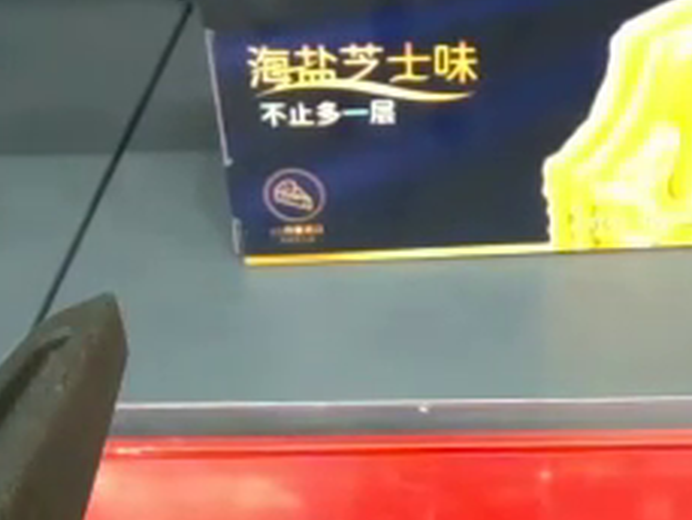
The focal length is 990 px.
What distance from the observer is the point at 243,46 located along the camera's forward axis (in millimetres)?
256

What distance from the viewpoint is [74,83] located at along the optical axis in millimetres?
403

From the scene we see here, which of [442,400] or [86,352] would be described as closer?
[86,352]

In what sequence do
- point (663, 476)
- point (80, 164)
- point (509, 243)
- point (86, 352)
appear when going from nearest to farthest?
point (86, 352), point (663, 476), point (509, 243), point (80, 164)

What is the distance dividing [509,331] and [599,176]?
51 mm

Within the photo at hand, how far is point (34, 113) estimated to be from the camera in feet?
1.252

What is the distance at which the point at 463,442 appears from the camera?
230 millimetres

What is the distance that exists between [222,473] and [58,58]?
0.799 ft

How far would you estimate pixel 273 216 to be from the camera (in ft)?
0.918

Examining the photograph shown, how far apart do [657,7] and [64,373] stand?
0.189m

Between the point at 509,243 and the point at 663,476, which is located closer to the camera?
the point at 663,476

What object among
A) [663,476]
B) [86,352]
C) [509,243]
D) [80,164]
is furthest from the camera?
[80,164]

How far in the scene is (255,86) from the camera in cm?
26.1

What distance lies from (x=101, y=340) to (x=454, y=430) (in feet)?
0.438

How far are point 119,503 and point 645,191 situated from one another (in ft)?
0.530

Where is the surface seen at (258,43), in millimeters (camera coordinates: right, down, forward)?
(-21, -53, 255)

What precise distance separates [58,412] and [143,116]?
28.3 centimetres

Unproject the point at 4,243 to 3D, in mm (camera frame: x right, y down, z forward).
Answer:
(-102, -4, 310)

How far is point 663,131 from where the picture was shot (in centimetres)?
26.1

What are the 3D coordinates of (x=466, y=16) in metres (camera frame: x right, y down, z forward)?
(0.031, -0.059, 0.248)

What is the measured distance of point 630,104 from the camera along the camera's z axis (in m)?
0.257

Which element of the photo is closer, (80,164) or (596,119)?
(596,119)

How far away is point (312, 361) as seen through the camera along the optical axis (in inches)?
9.88
